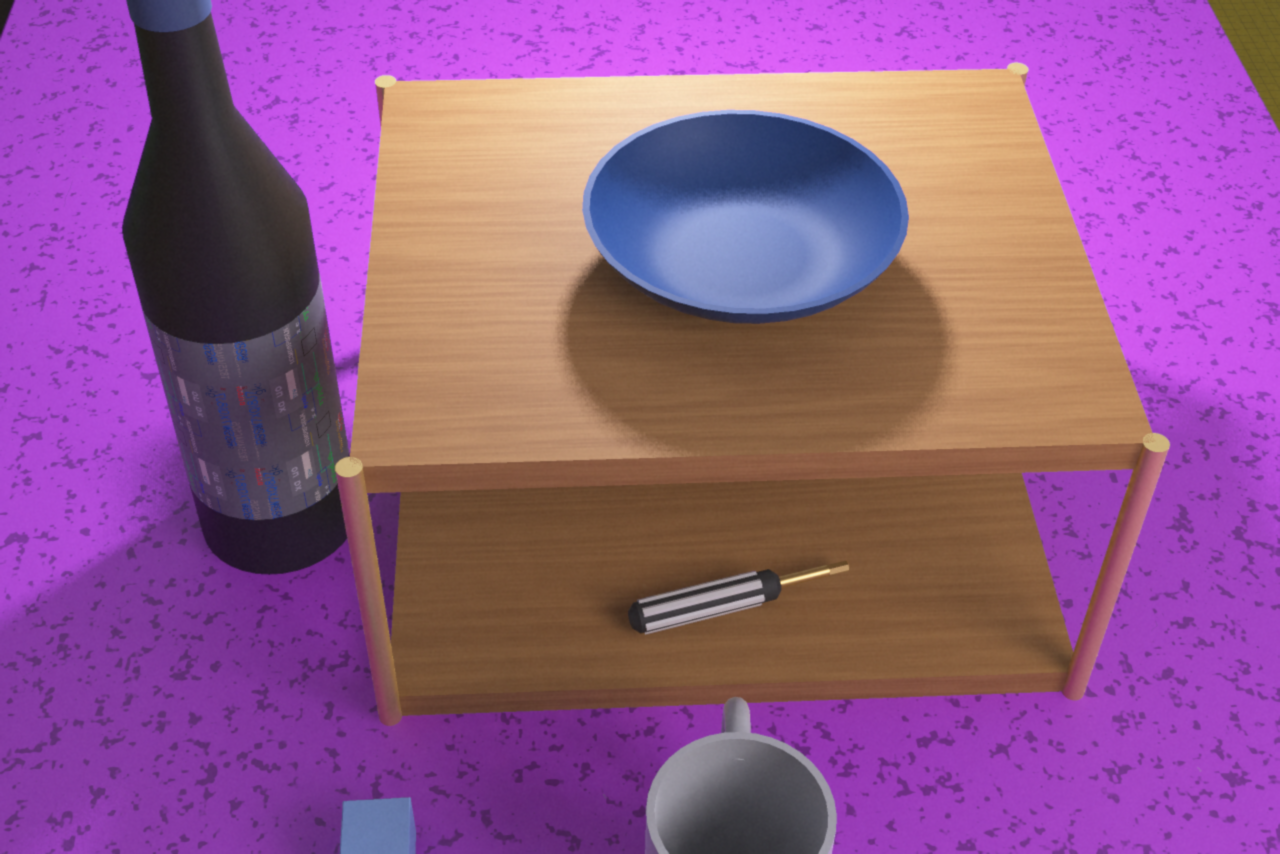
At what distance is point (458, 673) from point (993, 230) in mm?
305

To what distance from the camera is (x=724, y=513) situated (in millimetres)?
808

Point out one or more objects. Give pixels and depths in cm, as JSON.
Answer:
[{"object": "mug", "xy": [739, 796], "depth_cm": 65.7}, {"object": "bowl", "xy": [745, 215], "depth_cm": 72.6}]

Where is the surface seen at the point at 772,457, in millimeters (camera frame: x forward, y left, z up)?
(633, -50, -12)

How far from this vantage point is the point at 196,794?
0.71 metres

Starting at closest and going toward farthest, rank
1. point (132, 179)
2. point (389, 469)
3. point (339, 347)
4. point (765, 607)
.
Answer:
point (389, 469) → point (765, 607) → point (339, 347) → point (132, 179)

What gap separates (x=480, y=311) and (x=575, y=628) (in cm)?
16.0

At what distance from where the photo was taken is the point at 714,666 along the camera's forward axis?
29.30 inches

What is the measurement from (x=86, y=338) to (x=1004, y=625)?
0.51 metres

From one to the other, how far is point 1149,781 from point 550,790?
0.26m

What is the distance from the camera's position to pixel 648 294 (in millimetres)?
658

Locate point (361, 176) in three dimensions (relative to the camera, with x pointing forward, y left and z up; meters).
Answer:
(1.014, 0.169, 0.152)

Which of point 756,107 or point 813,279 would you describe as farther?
point 756,107

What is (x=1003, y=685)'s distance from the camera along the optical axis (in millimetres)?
749

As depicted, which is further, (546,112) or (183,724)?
(546,112)

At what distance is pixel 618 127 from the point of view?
777 millimetres

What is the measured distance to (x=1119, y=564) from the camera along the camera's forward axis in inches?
26.89

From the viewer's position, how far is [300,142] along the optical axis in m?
1.04
